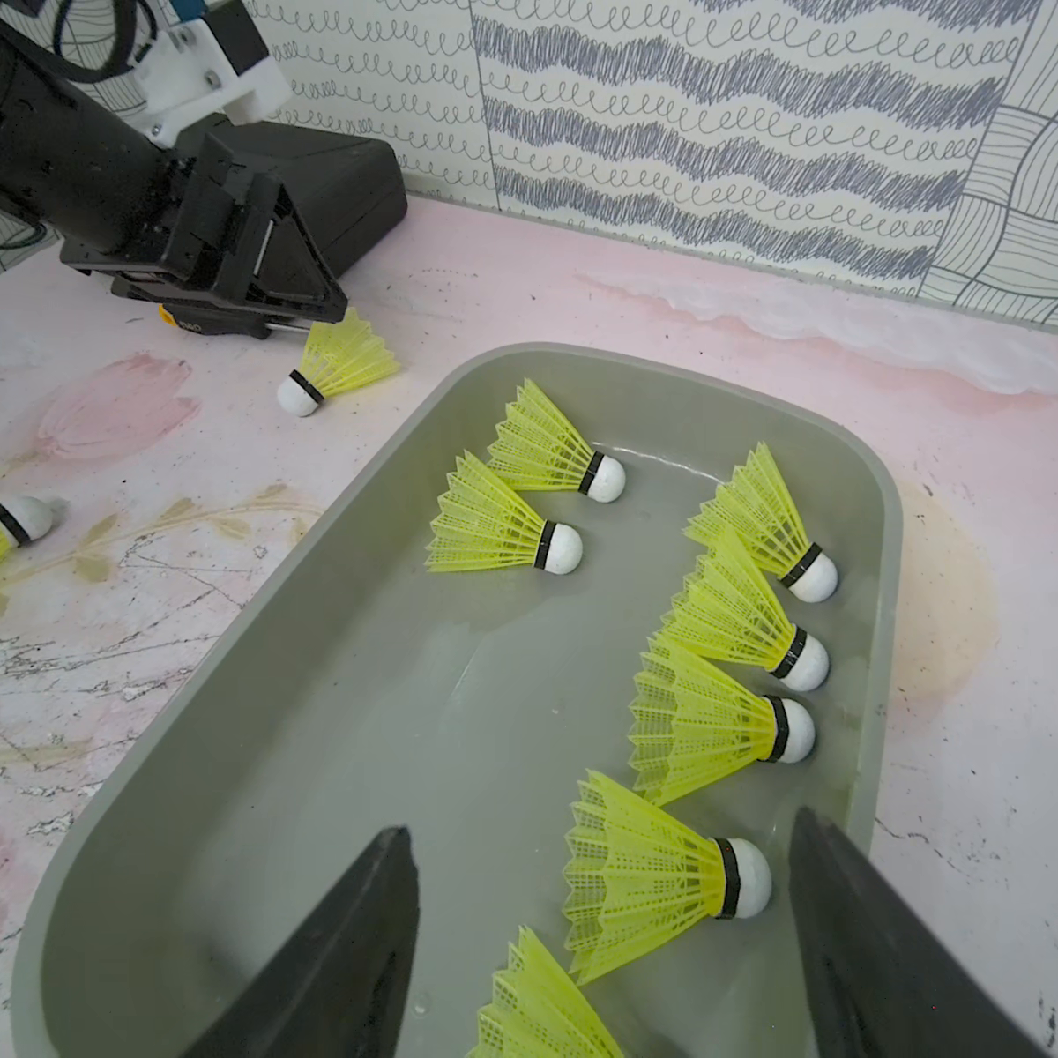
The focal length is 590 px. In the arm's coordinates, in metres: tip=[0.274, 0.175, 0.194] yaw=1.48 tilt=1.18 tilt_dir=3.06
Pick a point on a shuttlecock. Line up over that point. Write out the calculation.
Shuttlecock: at (545, 457)
Going straight down, the gripper lands at: (604, 964)
Error right in the picture ≈ -0.034 m
Error up in the picture ≈ 0.222 m
Picture right, in the arm's axes = (cos(yaw), sin(yaw)) = (cos(1.48), sin(1.48)) = (0.091, 0.996)
Picture up, in the arm's axes = (-sin(yaw), cos(yaw)) = (-0.996, 0.091)
Move = error right × picture right + error up × picture up = -0.034 × (0.091, 0.996) + 0.222 × (-0.996, 0.091) = (-0.224, -0.014) m
Target = tip + move = (0.274, 0.175) + (-0.224, -0.014) = (0.050, 0.161) m
Length of the move = √((-0.224)² + (-0.014)²) = 0.224 m
Lined up already (within 0.02 m)? 0.224 ≥ 0.02, so no
